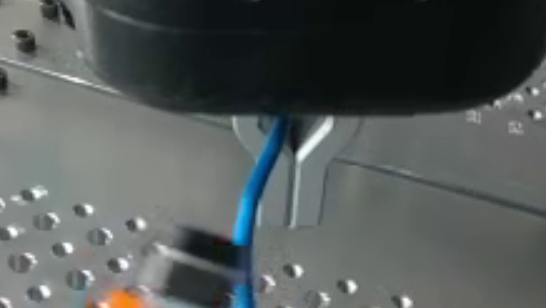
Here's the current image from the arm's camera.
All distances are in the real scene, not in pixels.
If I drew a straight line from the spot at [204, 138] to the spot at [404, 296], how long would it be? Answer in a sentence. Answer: The estimated distance from the spot at [404, 296] to the spot at [204, 138] is 10.3 cm.
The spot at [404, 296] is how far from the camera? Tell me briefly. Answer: The spot at [404, 296] is at a depth of 27.6 cm.
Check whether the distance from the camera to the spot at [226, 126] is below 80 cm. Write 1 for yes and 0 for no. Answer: 1
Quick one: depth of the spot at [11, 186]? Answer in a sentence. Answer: The estimated depth of the spot at [11, 186] from the camera is 27.3 cm.
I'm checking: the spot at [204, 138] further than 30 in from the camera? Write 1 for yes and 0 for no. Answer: 0
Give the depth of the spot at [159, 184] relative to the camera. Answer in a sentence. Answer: The spot at [159, 184] has a depth from the camera of 29.1 cm.
